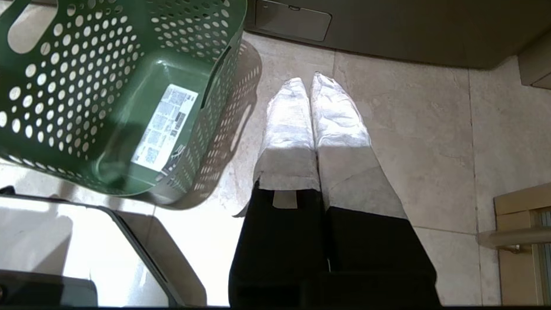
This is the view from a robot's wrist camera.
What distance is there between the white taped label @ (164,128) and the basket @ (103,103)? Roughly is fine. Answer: 133 millimeters.
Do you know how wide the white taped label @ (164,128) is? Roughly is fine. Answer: 72 millimeters.
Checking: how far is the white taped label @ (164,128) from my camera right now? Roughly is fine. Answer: 836 millimeters.
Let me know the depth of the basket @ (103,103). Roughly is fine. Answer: 776 millimeters.
